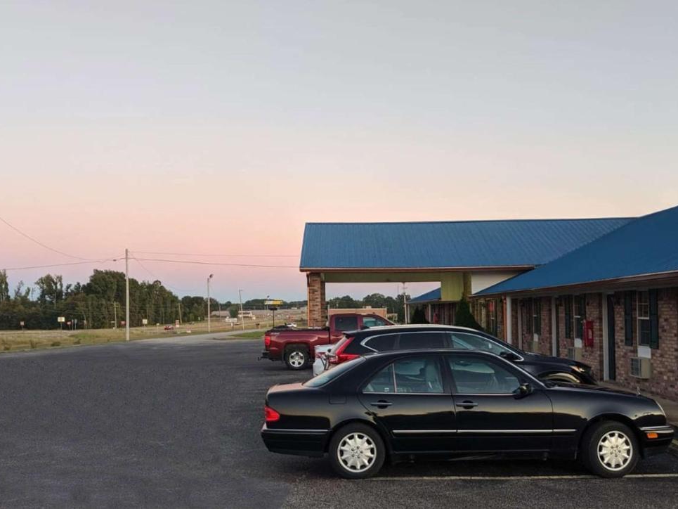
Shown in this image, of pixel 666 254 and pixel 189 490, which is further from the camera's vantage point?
pixel 666 254

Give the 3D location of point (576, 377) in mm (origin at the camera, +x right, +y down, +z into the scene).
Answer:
(4216, 2190, 13500)

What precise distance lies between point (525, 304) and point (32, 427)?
18967mm

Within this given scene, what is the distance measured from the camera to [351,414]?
335 inches

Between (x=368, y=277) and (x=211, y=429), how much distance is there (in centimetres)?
2308

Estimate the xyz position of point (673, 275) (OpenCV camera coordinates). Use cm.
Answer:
(512, 33, 1159)

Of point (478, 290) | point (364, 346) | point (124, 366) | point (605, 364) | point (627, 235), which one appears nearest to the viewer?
point (364, 346)

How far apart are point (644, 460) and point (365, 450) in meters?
3.66

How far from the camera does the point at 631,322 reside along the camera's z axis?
17399 millimetres

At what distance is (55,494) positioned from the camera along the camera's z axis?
8109 millimetres

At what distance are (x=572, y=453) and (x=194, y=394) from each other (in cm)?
1115

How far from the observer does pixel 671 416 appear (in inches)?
496

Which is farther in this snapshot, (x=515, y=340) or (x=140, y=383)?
(x=515, y=340)

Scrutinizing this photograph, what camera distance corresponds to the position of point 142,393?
59.8ft

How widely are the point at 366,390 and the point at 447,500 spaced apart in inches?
61.8

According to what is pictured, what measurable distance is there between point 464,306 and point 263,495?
24827mm

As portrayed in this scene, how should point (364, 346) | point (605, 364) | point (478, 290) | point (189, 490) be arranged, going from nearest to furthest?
point (189, 490) < point (364, 346) < point (605, 364) < point (478, 290)

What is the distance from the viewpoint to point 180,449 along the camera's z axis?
10.7 m

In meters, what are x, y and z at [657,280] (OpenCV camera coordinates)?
(5.55, 0.46, 13.19)

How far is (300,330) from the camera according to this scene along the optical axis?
25.1 m

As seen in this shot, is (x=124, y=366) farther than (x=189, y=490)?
Yes

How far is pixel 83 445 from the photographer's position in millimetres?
11128

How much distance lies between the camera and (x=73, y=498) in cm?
794
